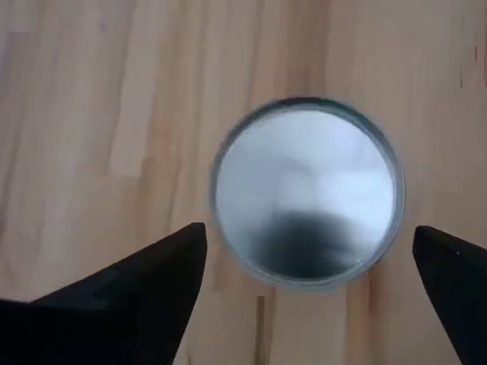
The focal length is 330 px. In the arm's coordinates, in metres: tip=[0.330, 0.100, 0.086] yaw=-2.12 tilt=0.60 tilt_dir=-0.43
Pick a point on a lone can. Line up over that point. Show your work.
Lone can: at (306, 188)
Where the gripper would land: (318, 244)
Error right in the image ≈ -0.004 m
Error up in the image ≈ 0.020 m
Image right, in the arm's axes = (cos(yaw), sin(yaw)) = (cos(-2.12), sin(-2.12)) = (-0.522, -0.853)
Image up, in the arm's axes = (-sin(yaw), cos(yaw)) = (0.853, -0.522)
Move = error right × image right + error up × image up = -0.004 × (-0.522, -0.853) + 0.020 × (0.853, -0.522) = (0.019, -0.007) m
Goal = tip + move = (0.330, 0.100) + (0.019, -0.007) = (0.349, 0.093) m
Distance to move = √(0.019² + (-0.007)²) = 0.02025 m
Lined up before moving (within 0.02 m)? 0.02025 ≥ 0.02, so no
